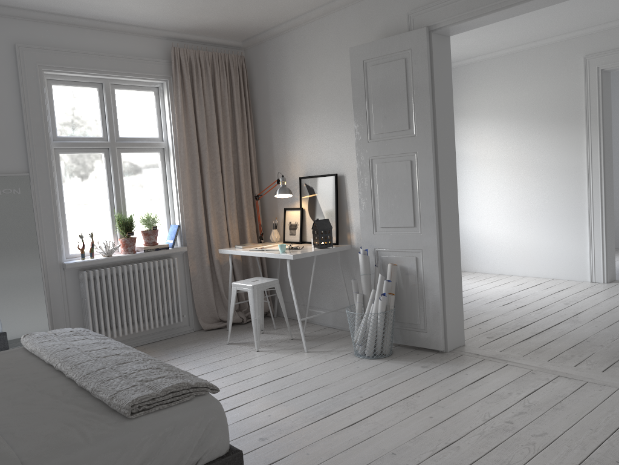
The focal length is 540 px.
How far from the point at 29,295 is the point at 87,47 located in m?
2.07

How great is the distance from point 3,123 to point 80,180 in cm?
73

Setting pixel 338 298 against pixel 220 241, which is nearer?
pixel 338 298

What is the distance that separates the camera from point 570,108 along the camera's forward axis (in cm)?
605

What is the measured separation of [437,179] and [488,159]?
333 centimetres

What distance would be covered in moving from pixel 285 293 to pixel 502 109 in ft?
11.9

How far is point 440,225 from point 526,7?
59.9 inches

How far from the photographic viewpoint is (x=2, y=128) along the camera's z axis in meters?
4.06

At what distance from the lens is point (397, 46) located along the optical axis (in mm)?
3922

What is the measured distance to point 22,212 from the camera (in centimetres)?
412

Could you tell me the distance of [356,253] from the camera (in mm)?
4587

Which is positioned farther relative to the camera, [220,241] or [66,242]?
[220,241]

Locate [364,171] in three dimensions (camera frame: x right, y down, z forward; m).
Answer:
(0.44, -0.46, 4.22)

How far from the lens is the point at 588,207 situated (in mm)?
6007

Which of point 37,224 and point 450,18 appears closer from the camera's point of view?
point 450,18

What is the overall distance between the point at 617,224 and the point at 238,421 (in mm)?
7552

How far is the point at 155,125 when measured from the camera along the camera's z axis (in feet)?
16.4

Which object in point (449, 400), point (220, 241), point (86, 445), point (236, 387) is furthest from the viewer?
point (220, 241)

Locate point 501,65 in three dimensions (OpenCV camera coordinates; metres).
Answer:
(2.37, -2.03, 6.62)

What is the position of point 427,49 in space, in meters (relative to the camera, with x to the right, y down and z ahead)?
(0.83, -1.27, 3.78)

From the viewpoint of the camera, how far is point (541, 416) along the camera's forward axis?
2.83m

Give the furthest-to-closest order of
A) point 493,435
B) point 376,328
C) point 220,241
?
point 220,241
point 376,328
point 493,435

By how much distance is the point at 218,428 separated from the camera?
1974 mm
